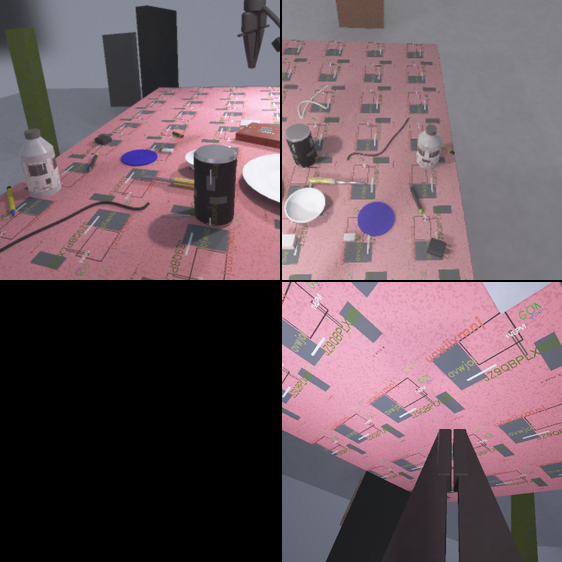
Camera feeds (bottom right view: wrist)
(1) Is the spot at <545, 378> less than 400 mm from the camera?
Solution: yes
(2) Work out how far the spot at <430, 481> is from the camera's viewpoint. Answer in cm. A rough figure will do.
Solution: Looks like 10 cm.
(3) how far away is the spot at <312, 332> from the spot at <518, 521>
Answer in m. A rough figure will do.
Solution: The distance is about 1.76 m.
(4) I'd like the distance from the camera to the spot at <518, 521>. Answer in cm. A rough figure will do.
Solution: Depth: 155 cm.
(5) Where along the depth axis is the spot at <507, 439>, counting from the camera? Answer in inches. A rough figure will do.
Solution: I'd estimate 16 in.
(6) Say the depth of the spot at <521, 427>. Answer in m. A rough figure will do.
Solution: Approximately 0.36 m.
